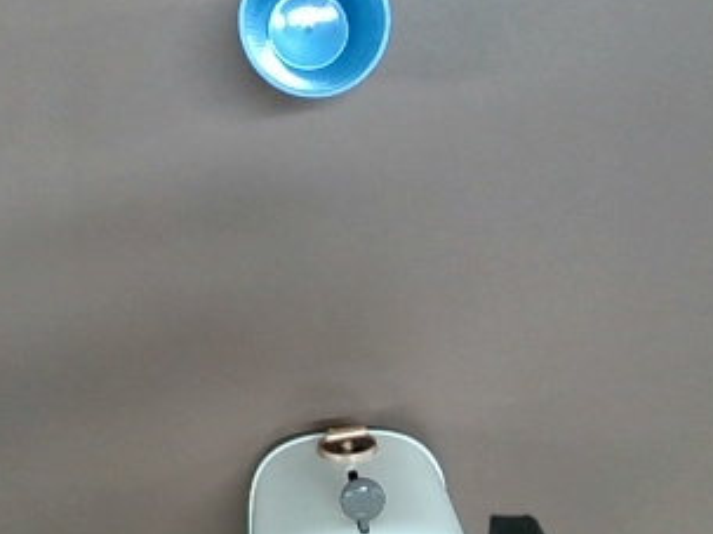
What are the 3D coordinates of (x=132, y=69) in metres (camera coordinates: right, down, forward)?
(-0.149, -0.131, 0.588)

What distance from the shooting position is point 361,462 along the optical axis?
1.940 feet

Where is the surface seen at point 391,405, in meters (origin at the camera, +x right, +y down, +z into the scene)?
(0.023, 0.096, 0.652)

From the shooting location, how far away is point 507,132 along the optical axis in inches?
24.31

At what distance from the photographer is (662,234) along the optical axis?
64.1 centimetres

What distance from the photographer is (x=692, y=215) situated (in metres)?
0.640

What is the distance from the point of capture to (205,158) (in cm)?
60.4

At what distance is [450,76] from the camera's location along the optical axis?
60.6 cm

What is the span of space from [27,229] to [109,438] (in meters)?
0.159

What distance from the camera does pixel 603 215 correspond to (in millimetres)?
635

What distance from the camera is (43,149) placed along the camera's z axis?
594 millimetres

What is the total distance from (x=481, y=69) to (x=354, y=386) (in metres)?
0.235

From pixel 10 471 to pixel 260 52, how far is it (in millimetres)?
350

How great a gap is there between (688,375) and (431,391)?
181mm

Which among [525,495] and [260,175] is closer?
[260,175]

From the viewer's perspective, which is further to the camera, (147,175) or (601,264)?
(601,264)

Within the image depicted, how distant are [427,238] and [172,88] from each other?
199 mm

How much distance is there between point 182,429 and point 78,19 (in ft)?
0.953

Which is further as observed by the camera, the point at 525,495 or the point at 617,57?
the point at 525,495

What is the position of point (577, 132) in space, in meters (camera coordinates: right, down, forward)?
(0.147, -0.091, 0.621)

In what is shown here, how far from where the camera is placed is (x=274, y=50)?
55.2 cm
